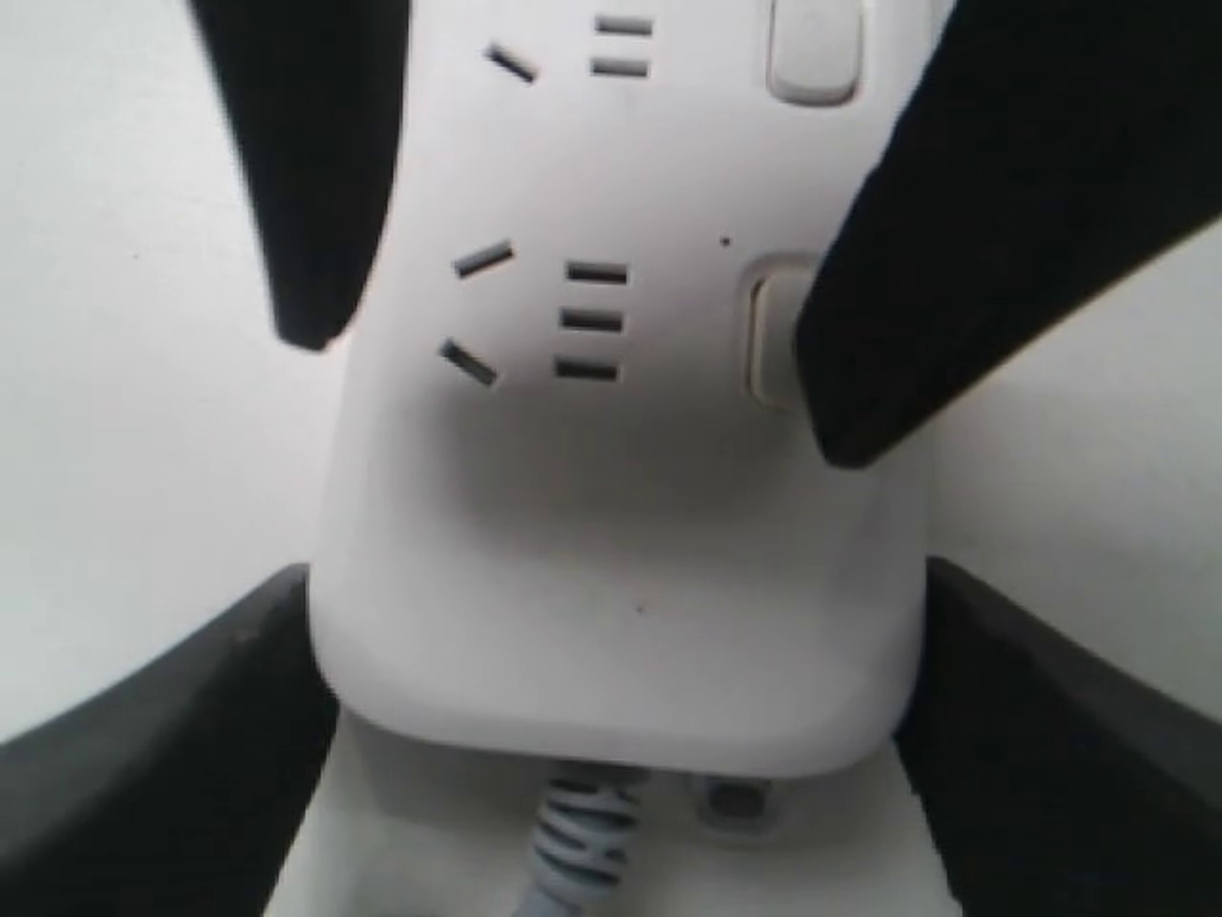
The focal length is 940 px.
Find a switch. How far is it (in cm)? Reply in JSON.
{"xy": [816, 33], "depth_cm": 12.7}
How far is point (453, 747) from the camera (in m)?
0.13
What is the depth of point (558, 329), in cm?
11.4
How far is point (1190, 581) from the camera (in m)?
0.14
